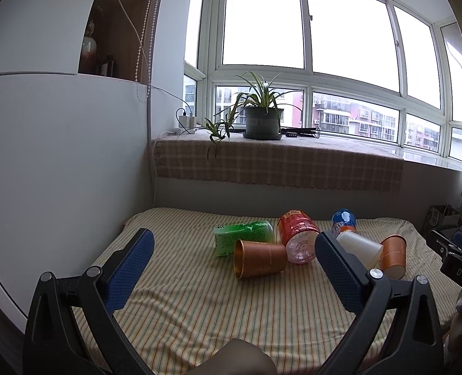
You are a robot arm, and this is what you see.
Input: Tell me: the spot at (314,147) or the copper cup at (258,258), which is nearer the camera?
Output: Should be the copper cup at (258,258).
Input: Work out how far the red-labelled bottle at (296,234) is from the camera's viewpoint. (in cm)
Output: Roughly 32.6 cm.
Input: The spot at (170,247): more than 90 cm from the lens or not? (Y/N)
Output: N
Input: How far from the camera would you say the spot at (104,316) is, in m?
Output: 0.044 m from the camera.
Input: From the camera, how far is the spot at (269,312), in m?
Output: Depth: 0.245 m.
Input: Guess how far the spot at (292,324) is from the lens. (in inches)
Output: The depth is 8.7 in.
